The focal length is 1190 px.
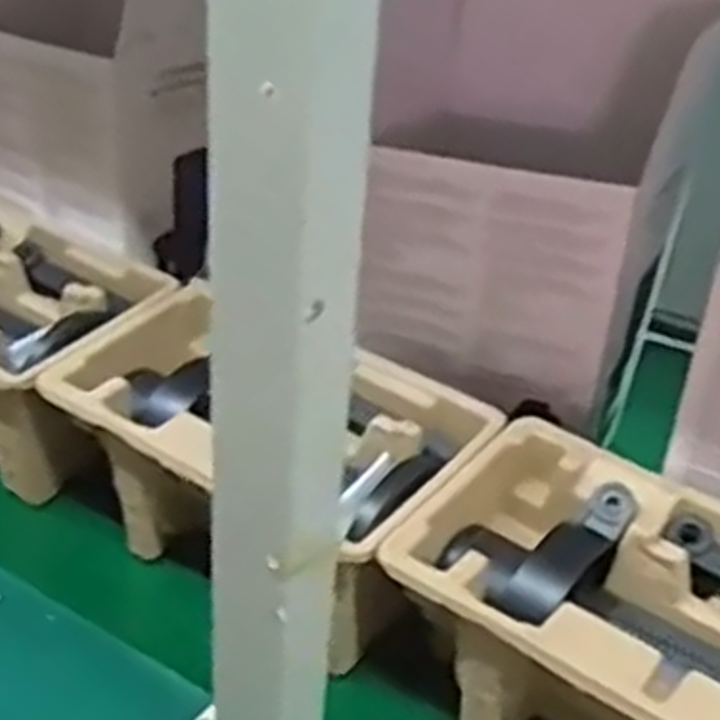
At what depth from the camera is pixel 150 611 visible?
74.5 centimetres

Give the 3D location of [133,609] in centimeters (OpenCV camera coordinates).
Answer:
(-14.6, 16.1, 75.0)

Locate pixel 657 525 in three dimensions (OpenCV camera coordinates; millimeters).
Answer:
(147, 82, 597)

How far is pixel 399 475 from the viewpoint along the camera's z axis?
0.607 m

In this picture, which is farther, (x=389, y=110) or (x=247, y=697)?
(x=389, y=110)

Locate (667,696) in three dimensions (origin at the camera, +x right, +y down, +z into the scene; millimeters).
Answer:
(130, 143, 509)

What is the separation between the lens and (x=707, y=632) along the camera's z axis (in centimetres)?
57.8

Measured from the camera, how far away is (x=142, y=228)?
77.5cm

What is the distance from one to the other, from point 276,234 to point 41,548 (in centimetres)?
44.7

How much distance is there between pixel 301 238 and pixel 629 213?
0.287m

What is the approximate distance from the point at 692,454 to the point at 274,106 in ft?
1.141

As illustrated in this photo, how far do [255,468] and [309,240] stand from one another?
0.095 meters

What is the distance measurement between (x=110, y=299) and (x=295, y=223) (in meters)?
0.389

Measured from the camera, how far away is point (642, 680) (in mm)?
515

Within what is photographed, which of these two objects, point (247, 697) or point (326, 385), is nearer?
point (326, 385)

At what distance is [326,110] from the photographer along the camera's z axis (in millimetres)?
365

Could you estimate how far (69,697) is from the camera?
0.663 metres

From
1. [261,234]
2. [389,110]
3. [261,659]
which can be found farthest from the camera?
[389,110]

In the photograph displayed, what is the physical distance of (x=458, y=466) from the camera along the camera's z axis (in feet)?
2.020

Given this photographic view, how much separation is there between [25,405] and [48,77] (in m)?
0.217

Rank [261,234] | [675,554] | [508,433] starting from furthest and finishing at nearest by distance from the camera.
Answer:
[508,433] > [675,554] > [261,234]

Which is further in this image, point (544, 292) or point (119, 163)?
point (119, 163)

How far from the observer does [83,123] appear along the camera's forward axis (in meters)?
0.749
